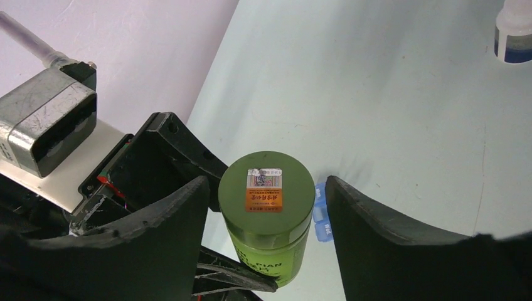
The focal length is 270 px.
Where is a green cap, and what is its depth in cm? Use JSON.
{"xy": [270, 227], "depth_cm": 12.2}
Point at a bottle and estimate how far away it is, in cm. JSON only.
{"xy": [514, 18], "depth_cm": 28.7}
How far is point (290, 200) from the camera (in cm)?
12.9
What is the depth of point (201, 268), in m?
0.165
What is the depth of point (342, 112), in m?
0.467
